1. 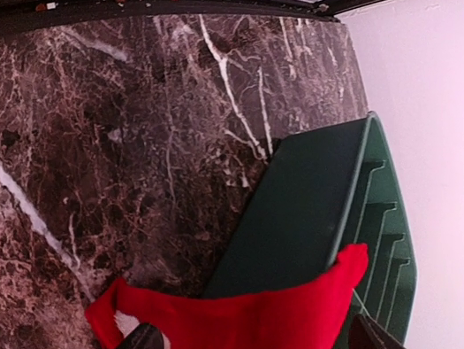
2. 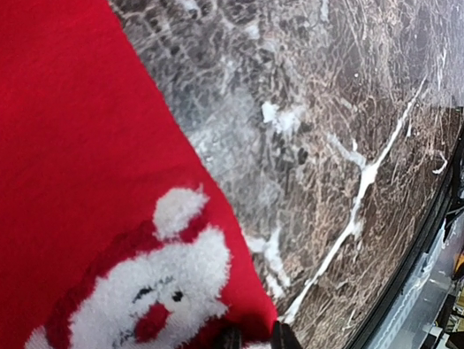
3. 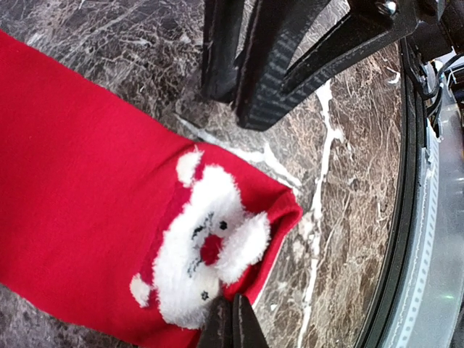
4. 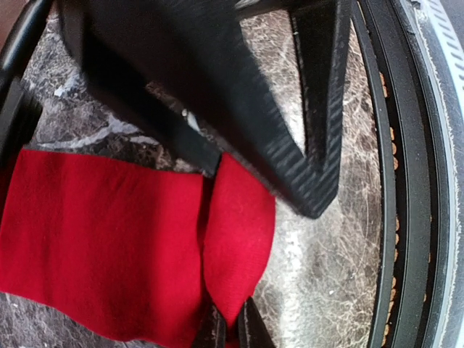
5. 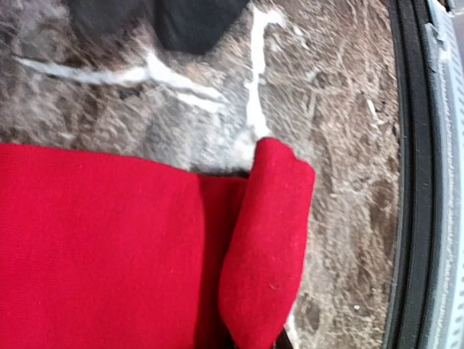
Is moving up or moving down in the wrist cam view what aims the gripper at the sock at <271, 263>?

up

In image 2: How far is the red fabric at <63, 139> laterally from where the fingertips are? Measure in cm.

3.7 to the left

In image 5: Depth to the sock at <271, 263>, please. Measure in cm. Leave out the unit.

7.6

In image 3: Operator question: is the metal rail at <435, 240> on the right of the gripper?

Yep.

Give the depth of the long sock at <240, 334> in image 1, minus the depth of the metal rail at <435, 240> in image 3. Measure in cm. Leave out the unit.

-11.0

